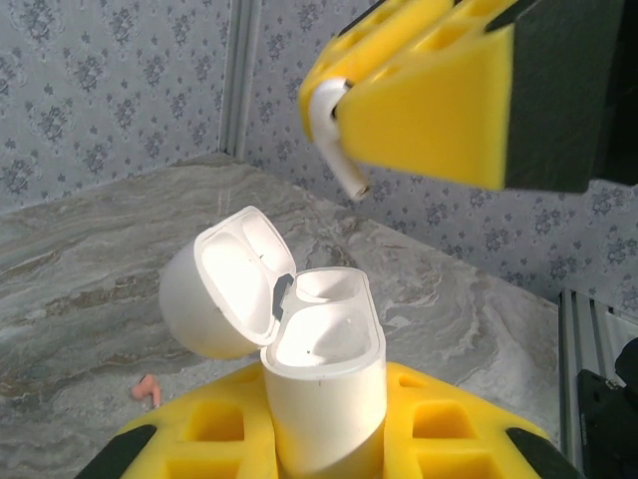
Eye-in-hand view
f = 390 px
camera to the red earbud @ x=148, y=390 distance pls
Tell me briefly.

Looks like 34.1 cm.

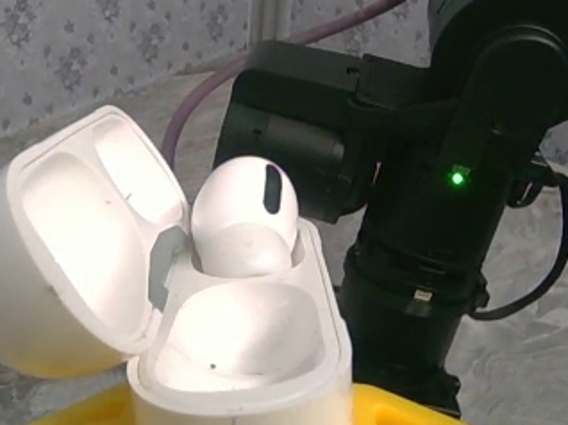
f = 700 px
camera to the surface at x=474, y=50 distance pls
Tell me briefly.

Looks like 24.8 cm.

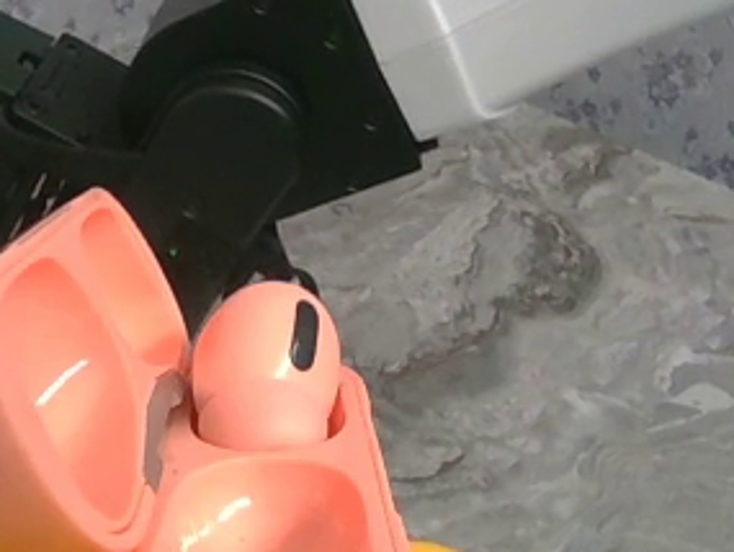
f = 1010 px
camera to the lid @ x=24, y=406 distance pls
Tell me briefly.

Looks like 6.3 cm.

